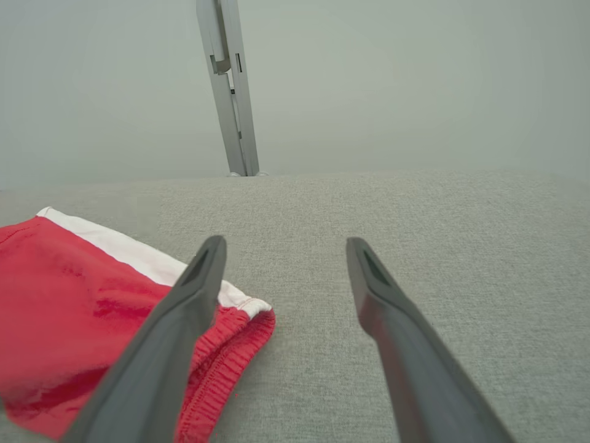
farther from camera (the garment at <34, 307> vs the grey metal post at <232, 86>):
The grey metal post
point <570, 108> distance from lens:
25.1 in
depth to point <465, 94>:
24.8 in
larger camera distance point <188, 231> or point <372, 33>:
Point <372, 33>
